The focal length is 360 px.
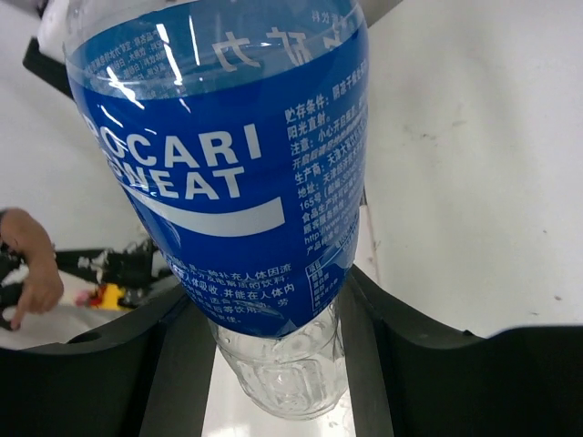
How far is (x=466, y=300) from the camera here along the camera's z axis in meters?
0.426

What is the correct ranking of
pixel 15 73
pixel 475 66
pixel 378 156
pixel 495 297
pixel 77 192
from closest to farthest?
pixel 495 297, pixel 475 66, pixel 378 156, pixel 15 73, pixel 77 192

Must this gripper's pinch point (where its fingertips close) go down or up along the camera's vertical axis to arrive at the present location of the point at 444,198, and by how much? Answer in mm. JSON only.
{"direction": "up", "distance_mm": 49}

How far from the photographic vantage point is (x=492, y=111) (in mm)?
458

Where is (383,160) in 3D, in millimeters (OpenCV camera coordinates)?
(143, -96, 569)

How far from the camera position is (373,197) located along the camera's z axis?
56.5 cm

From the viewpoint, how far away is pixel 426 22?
0.570 m

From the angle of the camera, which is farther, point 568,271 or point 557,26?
point 557,26

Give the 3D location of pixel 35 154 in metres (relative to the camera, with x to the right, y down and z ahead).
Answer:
(-0.707, -0.183, 0.974)

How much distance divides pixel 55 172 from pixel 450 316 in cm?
109.3

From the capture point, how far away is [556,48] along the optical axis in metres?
0.419

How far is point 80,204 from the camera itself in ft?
3.691

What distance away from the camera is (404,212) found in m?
0.520

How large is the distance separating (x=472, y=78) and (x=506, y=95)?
0.059m

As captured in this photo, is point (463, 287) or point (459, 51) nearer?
point (463, 287)

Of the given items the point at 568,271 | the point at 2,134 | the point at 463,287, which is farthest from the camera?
the point at 2,134

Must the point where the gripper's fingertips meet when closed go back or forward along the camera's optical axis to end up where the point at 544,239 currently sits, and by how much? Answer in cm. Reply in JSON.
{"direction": "forward", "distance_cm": 23.4}

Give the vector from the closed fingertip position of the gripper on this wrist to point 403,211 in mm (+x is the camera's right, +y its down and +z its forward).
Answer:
(164, -33, 372)

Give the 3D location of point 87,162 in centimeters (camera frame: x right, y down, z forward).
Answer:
(-61.9, -17.7, 107.7)

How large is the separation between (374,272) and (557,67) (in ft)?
1.103

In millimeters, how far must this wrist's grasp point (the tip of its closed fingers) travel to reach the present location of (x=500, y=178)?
387

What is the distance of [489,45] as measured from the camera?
482mm

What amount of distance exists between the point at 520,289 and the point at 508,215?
8.5 cm

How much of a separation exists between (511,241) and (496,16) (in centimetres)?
31.3

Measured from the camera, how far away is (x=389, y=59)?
24.05 inches

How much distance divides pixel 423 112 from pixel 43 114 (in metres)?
0.936

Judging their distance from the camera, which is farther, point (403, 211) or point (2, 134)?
point (2, 134)
